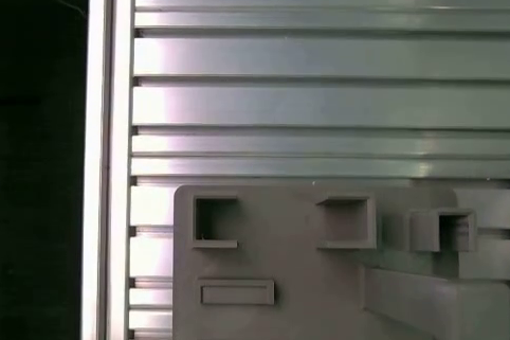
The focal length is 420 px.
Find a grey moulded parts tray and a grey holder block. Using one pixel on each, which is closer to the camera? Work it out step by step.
Grey moulded parts tray: at (330, 275), depth ≈ 31.8 cm
Grey holder block: at (467, 317), depth ≈ 17.8 cm
Depths: 17.8 < 31.8
Closer to the camera: grey holder block
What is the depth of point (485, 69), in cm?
33.1
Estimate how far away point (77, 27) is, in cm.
120.5
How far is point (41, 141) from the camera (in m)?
1.193
